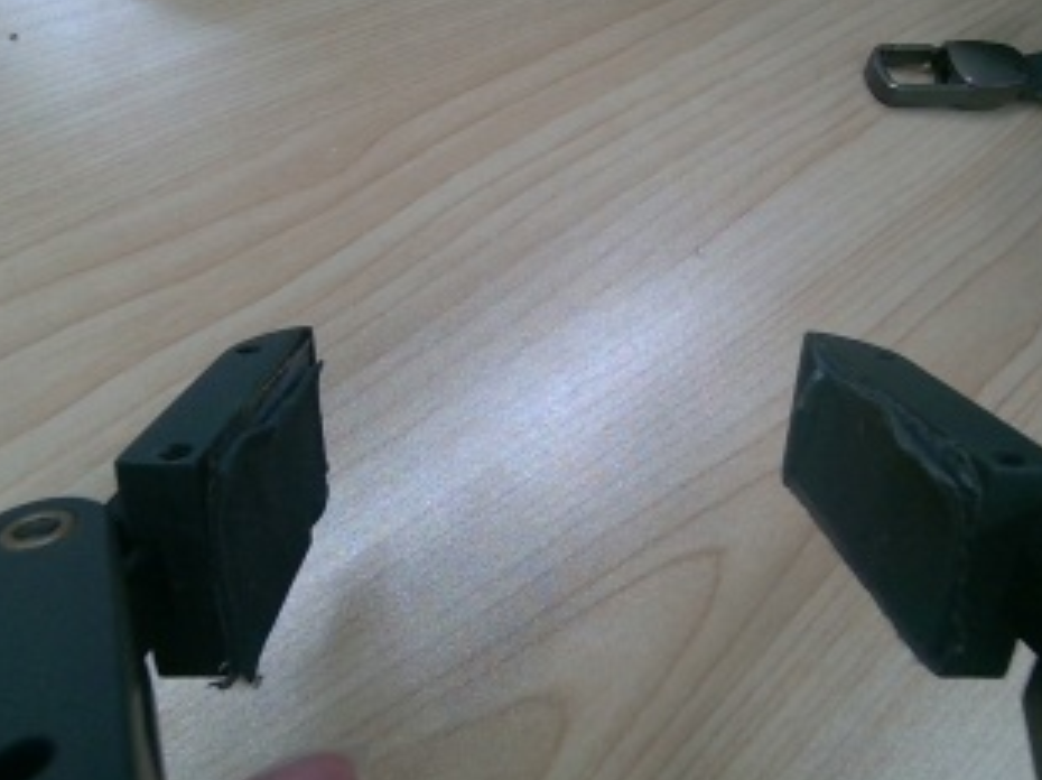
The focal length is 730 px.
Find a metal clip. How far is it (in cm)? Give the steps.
Position in the image: (979, 72)
Opposite edges: (865, 75), (1026, 75)
Apparent span = 1026 - 865 = 161 px
Physical span ≈ 4.3 cm
Depth = focal length × physical span / apparent span = 730 × 4.3 / 161 = 19.5 cm
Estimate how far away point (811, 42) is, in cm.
21.8
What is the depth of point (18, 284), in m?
0.15
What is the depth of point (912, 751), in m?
0.12
